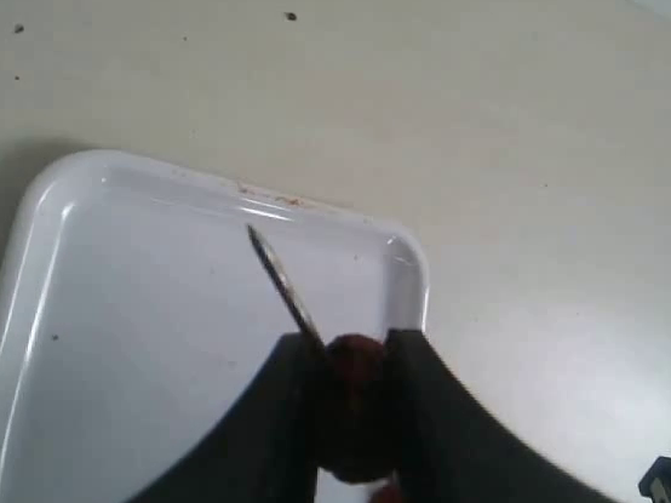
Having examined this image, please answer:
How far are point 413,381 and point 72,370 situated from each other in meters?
0.184

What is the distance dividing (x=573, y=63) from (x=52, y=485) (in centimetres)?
39.5

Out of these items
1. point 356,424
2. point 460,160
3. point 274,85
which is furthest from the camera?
point 460,160

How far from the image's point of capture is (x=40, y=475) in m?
0.230

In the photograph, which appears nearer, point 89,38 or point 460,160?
point 89,38

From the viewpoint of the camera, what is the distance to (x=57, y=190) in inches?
9.14

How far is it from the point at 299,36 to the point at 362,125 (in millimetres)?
56

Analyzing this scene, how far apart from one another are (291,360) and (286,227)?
0.187m

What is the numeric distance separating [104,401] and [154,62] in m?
0.144

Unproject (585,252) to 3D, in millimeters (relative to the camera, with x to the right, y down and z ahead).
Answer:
(169, 1, 405)

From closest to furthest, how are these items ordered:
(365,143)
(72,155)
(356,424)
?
(356,424)
(72,155)
(365,143)

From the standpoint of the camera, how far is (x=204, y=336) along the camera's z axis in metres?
0.264

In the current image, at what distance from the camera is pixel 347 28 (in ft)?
1.036

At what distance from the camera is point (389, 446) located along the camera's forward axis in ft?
0.372

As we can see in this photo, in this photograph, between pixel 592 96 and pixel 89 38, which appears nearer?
pixel 89 38

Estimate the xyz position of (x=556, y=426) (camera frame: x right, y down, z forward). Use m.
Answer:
(0.137, 0.107, 0.377)

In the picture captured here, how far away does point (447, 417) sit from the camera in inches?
3.32

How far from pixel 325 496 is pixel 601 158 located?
0.296 metres

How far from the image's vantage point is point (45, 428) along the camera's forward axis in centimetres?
23.1

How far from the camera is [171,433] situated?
254 mm

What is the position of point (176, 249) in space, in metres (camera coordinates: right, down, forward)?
(-0.069, -0.001, 0.260)

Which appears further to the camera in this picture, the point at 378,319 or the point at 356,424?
the point at 378,319

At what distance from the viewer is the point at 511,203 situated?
37.2cm
